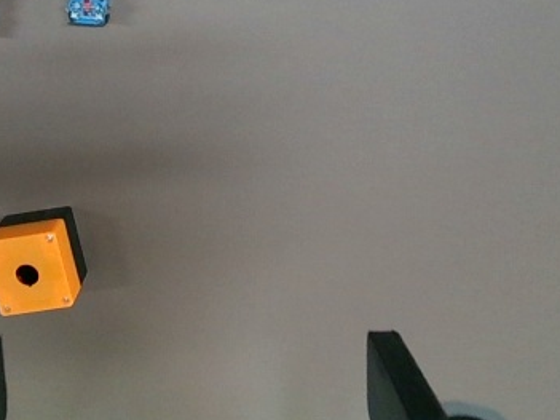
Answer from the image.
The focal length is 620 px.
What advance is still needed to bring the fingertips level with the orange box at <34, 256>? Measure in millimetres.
Approximately 398 mm
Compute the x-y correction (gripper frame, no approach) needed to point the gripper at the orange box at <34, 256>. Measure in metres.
0.164 m to the left / 0.114 m down
